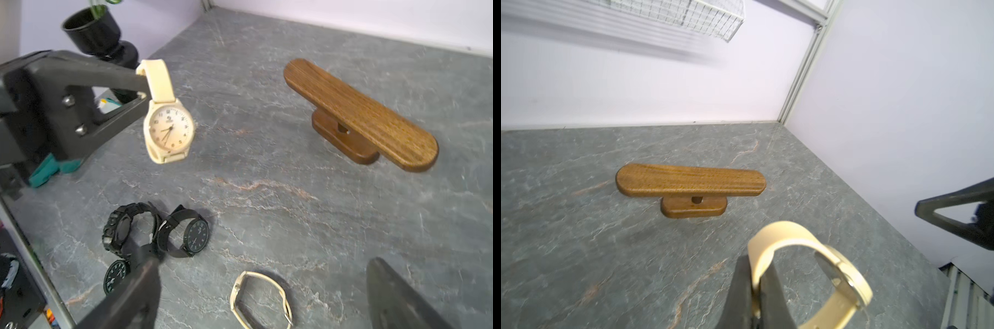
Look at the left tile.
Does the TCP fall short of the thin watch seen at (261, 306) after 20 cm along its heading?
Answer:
no
